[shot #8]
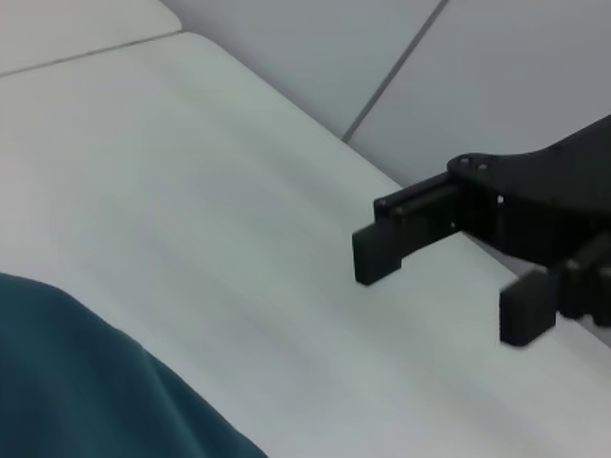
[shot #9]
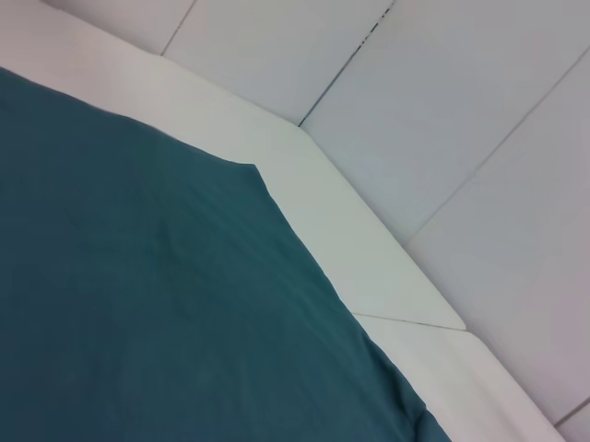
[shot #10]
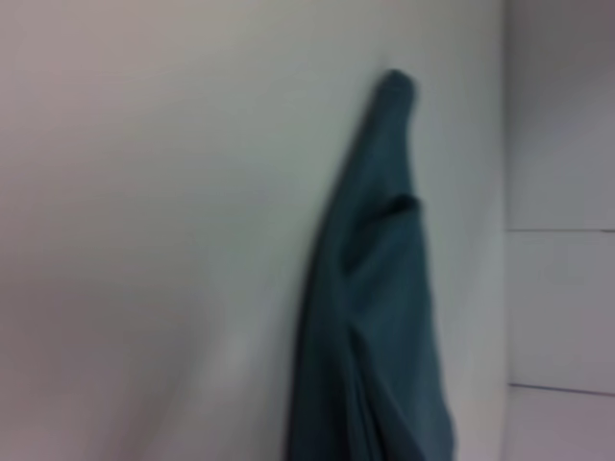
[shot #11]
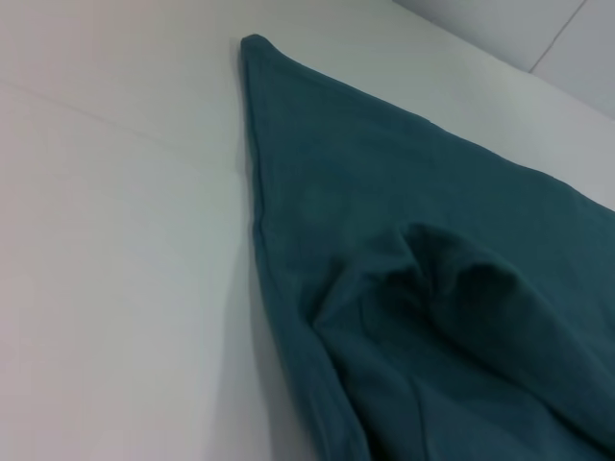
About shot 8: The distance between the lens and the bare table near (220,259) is 55.7 cm.
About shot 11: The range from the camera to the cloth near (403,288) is 32.8 cm.
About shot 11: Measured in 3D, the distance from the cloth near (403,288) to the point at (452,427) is 8.4 cm.
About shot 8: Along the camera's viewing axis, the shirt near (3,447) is 35.9 cm out.
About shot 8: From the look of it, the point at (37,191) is 50.4 cm from the camera.
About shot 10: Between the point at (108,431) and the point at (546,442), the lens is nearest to the point at (108,431).
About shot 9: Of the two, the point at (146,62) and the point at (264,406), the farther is the point at (146,62).
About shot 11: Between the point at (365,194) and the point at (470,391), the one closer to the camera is the point at (470,391).
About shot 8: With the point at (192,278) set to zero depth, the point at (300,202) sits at 15.2 cm.
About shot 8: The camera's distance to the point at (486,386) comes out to 62.1 cm.
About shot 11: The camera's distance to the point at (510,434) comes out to 28.4 cm.
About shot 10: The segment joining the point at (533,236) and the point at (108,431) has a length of 97.2 cm.
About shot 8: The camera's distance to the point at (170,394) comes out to 42.6 cm.
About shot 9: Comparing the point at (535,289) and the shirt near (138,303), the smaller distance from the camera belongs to the shirt near (138,303).
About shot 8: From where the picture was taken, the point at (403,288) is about 66.5 cm away.
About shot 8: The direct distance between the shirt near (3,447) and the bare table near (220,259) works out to 22.3 cm.
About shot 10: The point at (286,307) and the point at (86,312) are 9.0 cm apart.
